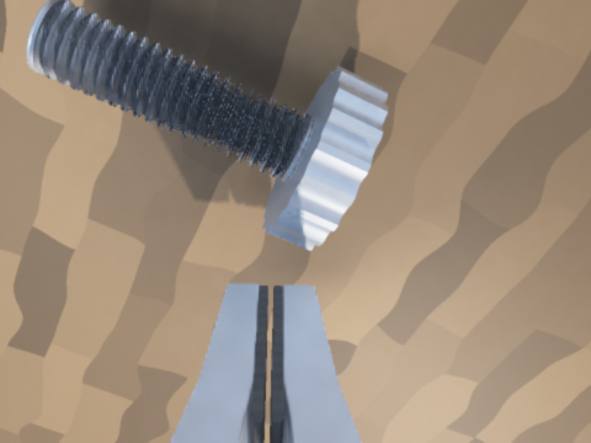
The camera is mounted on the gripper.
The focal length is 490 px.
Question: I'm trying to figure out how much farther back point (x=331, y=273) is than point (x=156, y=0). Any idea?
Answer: 2.8 cm

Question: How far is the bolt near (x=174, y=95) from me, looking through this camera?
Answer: 7.0 cm

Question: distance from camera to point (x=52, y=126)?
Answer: 9.3 cm

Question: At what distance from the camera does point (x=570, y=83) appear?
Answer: 8.6 cm

